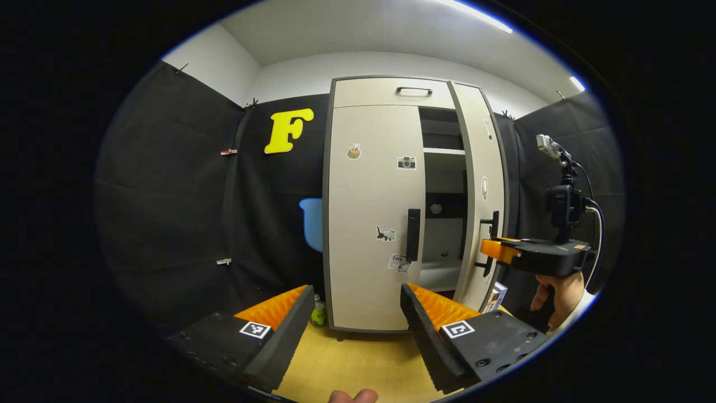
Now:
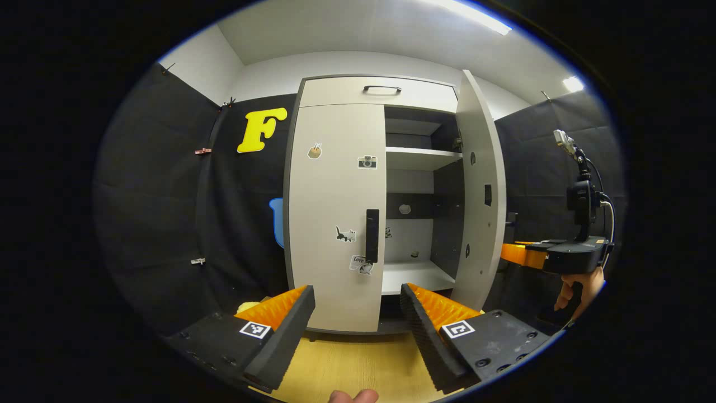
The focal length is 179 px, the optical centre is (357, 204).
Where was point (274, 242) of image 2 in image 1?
[304, 242]
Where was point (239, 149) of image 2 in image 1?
[267, 150]
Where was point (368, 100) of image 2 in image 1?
[402, 101]
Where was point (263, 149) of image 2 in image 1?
[291, 149]
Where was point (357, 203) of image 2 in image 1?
[397, 203]
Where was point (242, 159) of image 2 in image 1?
[270, 159]
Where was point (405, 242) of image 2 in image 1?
[436, 241]
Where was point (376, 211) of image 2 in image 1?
[417, 211]
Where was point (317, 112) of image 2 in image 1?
[352, 113]
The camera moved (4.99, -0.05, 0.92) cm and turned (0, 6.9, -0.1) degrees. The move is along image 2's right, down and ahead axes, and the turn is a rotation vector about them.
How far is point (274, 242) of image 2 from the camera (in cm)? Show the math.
In image 1: (304, 242)
Lens distortion: too large to triangulate
Depth ≈ 88.5 cm
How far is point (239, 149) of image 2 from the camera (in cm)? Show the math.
In image 1: (267, 150)
Lens distortion: too large to triangulate
Depth ≈ 83.9 cm
